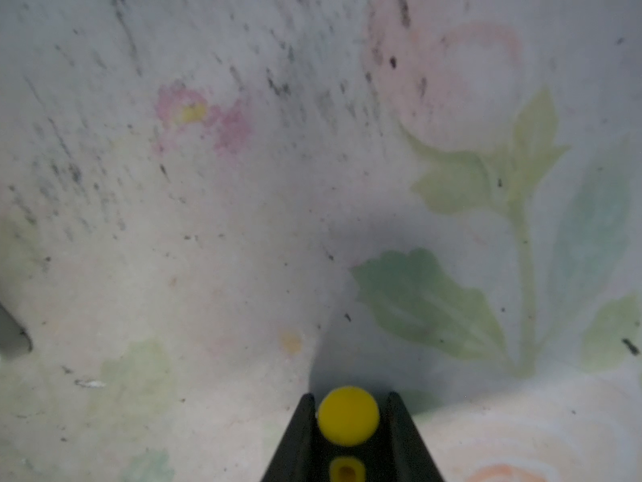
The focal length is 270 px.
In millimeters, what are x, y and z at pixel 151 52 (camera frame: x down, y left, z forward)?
(-49, 47, 82)

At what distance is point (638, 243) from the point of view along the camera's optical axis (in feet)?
0.226

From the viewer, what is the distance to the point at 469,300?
0.081 metres

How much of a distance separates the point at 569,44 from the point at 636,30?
0.58 inches

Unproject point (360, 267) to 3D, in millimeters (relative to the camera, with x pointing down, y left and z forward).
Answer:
(8, -13, 85)

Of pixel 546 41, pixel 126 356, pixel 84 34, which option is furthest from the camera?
pixel 126 356

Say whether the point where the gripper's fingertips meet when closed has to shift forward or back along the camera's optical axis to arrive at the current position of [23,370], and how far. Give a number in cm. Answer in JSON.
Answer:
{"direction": "forward", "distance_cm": 2.4}

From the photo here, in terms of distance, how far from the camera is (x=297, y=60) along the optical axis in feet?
0.249

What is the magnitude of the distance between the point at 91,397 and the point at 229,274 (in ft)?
0.264

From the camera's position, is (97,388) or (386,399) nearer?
(386,399)

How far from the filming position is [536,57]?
6.5cm

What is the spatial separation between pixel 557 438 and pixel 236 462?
0.399 feet

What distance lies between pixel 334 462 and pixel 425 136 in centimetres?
8.6

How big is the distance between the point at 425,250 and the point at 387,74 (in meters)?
0.048

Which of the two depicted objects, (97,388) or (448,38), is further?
(97,388)

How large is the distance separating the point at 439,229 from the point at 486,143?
0.025 meters

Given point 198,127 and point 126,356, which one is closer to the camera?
point 198,127

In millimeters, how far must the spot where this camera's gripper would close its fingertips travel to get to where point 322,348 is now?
19

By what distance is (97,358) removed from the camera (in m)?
0.110

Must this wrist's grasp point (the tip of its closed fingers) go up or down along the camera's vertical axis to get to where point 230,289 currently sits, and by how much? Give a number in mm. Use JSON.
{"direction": "up", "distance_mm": 37}

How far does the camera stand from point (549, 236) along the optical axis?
0.239ft

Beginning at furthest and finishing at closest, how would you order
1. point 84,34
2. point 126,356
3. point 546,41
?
point 126,356
point 84,34
point 546,41

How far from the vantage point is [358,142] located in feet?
0.255

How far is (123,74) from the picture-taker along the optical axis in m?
0.084

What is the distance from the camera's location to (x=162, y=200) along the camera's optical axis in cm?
9.1

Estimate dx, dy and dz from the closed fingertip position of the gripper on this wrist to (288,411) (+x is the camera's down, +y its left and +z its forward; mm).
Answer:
(7, 19, 8)

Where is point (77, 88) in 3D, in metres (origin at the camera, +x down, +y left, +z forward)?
(-0.042, 0.071, 0.088)
